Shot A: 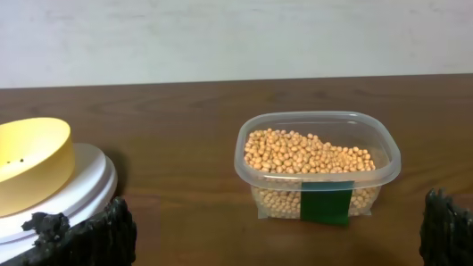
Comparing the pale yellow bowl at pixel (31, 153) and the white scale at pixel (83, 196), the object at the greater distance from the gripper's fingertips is the pale yellow bowl.
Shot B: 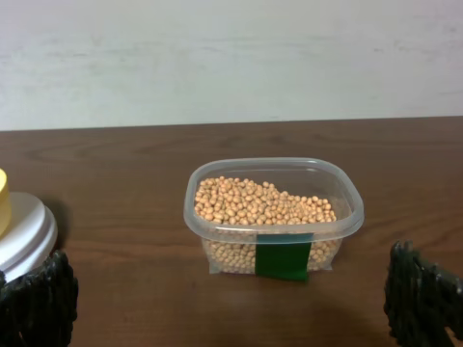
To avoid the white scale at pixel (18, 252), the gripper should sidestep right.
